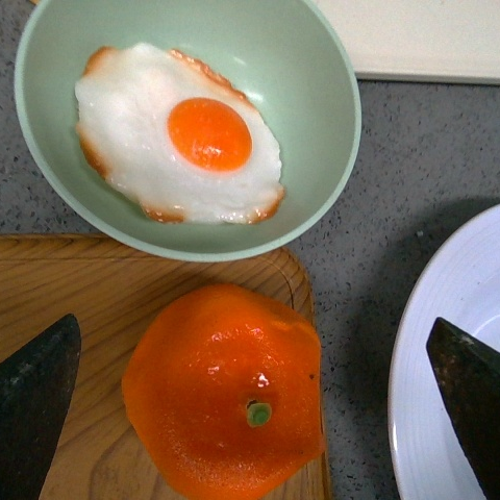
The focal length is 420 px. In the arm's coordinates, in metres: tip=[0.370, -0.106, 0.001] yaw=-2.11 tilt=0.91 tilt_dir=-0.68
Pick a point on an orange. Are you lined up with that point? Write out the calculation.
Orange: at (229, 392)
Going straight down, the gripper lands at: (224, 349)
Error right in the picture ≈ 0.002 m
Error up in the picture ≈ -0.013 m
Picture right, in the arm's axes = (cos(yaw), sin(yaw)) = (cos(-2.11), sin(-2.11)) = (-0.513, -0.858)
Picture up, in the arm's axes = (-sin(yaw), cos(yaw)) = (0.858, -0.513)
Move = error right × picture right + error up × picture up = 0.002 × (-0.513, -0.858) + (-0.013) × (0.858, -0.513) = (-0.012, 0.005) m
New position = tip + move = (0.370, -0.106) + (-0.012, 0.005) = (0.358, -0.101) m
Length of the move = √((-0.012)² + 0.005²) = 0.013 m
Lined up (within 0.02 m)? 0.013 < 0.02, so yes
